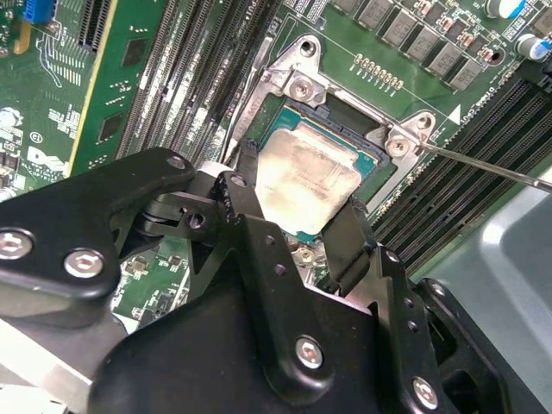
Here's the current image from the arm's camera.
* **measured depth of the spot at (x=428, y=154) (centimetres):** 14.7
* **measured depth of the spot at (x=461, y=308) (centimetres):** 10.8
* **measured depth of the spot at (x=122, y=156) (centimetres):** 14.7
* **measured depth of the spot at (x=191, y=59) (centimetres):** 12.5
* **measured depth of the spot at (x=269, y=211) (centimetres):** 15.0
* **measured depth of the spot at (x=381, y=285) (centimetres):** 10.1
